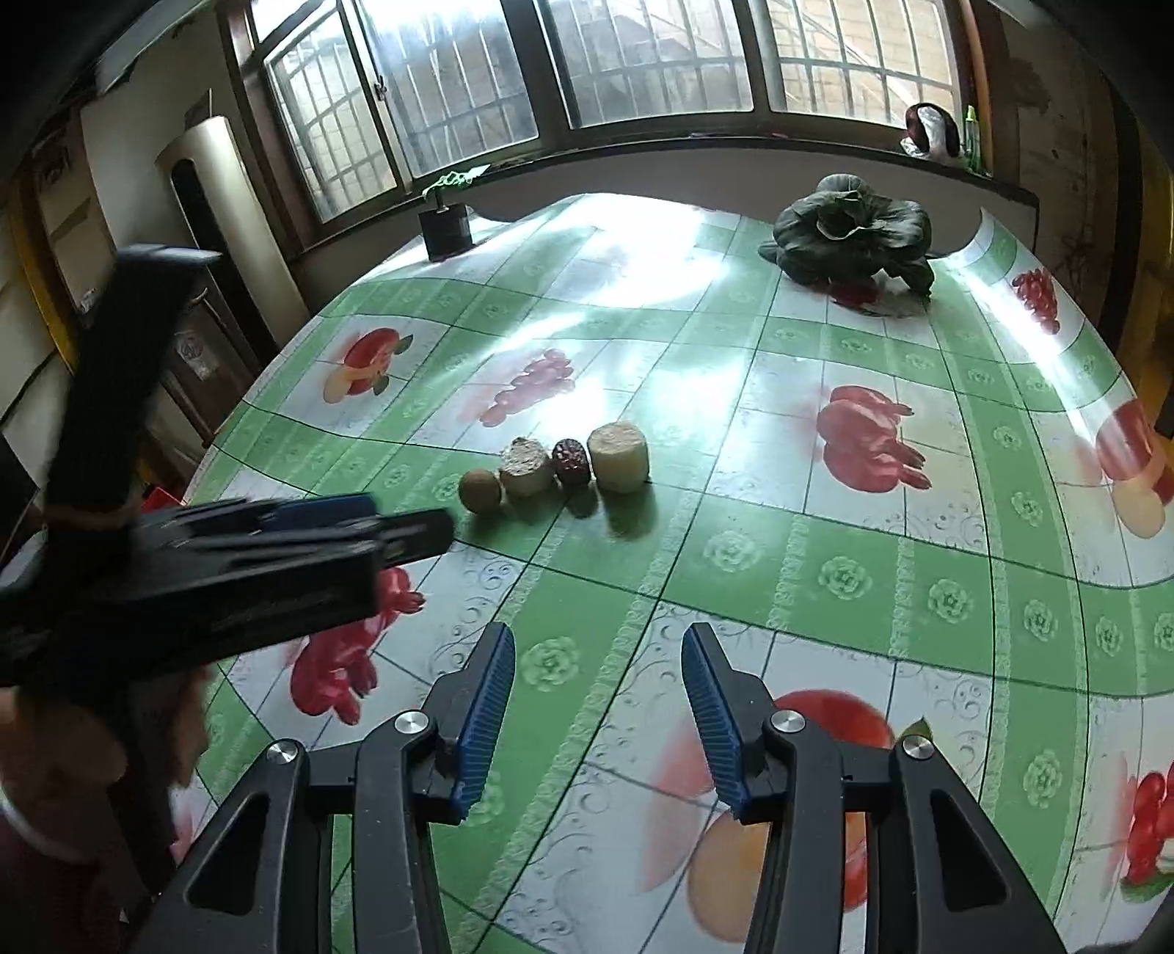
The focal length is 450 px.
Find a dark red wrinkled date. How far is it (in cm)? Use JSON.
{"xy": [571, 461], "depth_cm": 21.4}
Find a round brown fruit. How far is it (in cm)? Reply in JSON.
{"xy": [481, 489], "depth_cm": 21.3}
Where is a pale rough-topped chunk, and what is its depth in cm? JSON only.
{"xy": [525, 467], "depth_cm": 21.6}
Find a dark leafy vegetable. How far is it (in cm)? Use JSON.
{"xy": [851, 227], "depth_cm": 29.3}
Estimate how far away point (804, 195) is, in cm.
83.0
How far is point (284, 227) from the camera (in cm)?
136.8
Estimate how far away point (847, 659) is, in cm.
14.0
